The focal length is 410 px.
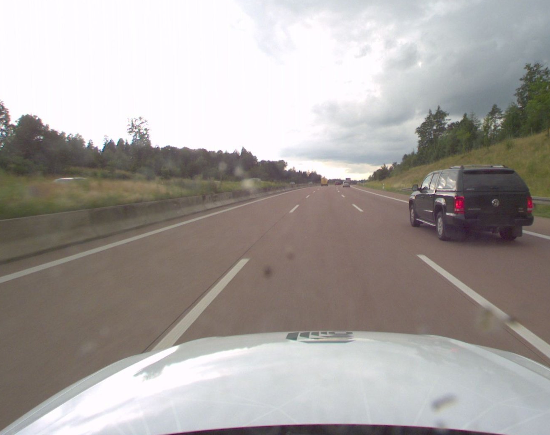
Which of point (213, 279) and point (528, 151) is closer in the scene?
point (213, 279)

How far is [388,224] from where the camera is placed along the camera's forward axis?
45.0 feet

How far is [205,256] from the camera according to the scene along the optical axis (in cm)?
858

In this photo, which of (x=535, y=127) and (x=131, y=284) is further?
(x=535, y=127)

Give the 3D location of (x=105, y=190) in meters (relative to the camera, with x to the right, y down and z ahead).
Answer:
(-5.85, -0.99, 14.86)

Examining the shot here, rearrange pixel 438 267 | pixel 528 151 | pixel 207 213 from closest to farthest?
pixel 438 267, pixel 207 213, pixel 528 151

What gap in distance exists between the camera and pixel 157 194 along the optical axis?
664 inches

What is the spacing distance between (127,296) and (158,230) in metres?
7.71

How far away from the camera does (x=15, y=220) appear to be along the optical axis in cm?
907

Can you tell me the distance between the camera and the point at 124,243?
10869mm

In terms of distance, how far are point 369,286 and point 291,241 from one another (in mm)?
4599

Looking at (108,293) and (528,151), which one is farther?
(528,151)

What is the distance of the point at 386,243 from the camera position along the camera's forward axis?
9.60m

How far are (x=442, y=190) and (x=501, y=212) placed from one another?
8.65 feet

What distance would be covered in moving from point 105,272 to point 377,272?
458 cm

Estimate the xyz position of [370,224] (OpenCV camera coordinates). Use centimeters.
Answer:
(334, 22, 1389)

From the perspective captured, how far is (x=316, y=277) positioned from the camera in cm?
653

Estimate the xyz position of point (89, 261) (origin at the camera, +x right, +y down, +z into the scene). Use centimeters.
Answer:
(-359, 81, 854)

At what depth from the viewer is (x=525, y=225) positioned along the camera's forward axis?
24.9 feet

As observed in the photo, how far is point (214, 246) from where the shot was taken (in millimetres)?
9902

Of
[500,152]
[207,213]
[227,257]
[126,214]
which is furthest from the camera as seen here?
[500,152]

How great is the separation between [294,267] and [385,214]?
36.1 feet

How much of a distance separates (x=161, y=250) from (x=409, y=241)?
587 cm
